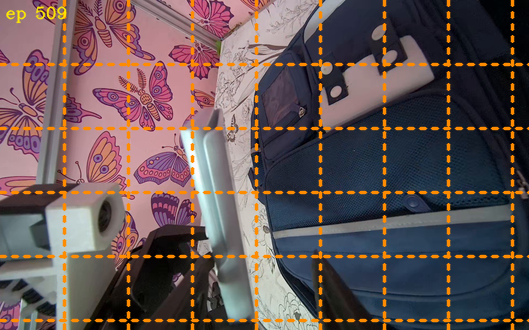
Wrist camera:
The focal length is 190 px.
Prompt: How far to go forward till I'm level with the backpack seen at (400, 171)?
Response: About 9.1 centimetres.

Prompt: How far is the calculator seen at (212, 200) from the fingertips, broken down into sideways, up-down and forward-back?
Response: Left by 2.3 centimetres, then up by 3.4 centimetres, then forward by 0.7 centimetres.

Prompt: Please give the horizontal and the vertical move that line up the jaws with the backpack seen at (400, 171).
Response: Right by 13.0 centimetres, then up by 0.3 centimetres.

